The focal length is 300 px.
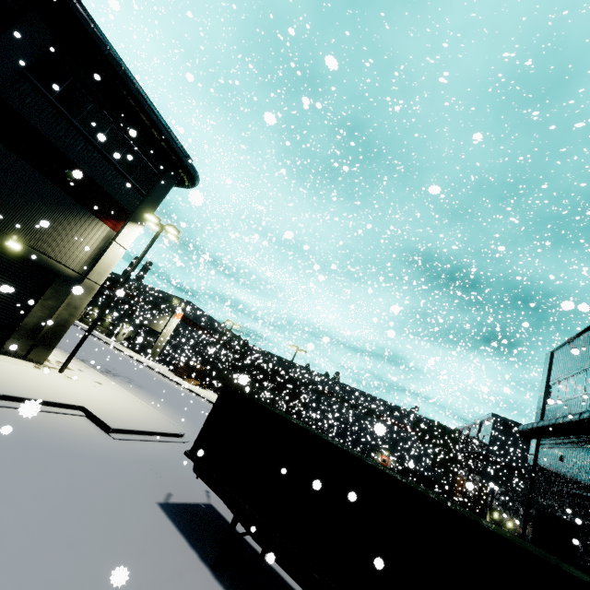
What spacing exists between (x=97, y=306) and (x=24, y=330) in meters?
47.6

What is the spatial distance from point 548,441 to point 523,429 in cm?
144

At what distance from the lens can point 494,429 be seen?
47219mm

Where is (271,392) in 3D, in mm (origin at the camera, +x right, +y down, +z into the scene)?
(-3586, 14836, 45000)

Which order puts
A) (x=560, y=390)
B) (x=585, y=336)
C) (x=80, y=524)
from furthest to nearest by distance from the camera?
(x=560, y=390) > (x=585, y=336) > (x=80, y=524)

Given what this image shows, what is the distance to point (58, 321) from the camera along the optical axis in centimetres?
1548

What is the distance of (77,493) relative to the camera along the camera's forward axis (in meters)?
7.14

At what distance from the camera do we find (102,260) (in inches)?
654

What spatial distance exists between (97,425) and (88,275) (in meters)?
8.43

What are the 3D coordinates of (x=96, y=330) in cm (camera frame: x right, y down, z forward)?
(-3557, 635, 5281)

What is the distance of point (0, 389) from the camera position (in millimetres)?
10102

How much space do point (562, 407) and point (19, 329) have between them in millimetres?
30590

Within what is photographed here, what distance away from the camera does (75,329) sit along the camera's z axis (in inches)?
1622

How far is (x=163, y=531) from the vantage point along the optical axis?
7.28m

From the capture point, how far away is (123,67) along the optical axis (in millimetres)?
14062

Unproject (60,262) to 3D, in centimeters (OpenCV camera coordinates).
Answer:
(-1178, -164, 1481)

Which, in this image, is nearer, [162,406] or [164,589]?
[164,589]

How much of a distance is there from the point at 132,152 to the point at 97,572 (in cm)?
1835

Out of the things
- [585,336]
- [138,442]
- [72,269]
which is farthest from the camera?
[585,336]

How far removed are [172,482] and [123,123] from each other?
17454 mm

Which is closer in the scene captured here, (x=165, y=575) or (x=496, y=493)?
(x=165, y=575)

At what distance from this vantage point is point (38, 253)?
1416 centimetres

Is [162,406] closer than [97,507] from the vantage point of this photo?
No
